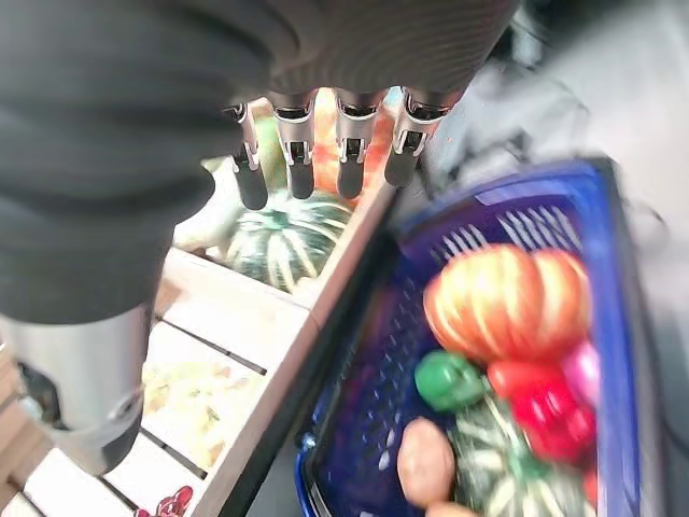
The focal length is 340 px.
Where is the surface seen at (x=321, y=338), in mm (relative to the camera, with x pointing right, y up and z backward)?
(-10, -83, -433)

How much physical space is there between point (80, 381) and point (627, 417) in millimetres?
309

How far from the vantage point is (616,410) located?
0.786ft

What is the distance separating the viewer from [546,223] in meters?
0.447

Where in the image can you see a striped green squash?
(282, 243)

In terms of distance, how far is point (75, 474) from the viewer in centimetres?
48.2

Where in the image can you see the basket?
[609, 324]

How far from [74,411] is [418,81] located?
0.107m

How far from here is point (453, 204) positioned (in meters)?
0.504

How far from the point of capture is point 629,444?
22.2 cm

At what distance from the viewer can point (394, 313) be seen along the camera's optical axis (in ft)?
1.747

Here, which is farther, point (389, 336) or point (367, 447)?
point (389, 336)

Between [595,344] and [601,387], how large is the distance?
0.037 meters

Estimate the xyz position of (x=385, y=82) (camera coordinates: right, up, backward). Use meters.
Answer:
(0.015, 0.049, -0.088)

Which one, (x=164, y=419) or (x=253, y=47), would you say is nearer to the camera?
(x=253, y=47)

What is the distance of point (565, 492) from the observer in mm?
383

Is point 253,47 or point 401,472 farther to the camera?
point 401,472

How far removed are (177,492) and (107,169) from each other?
1.725ft

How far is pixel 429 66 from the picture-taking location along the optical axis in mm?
84
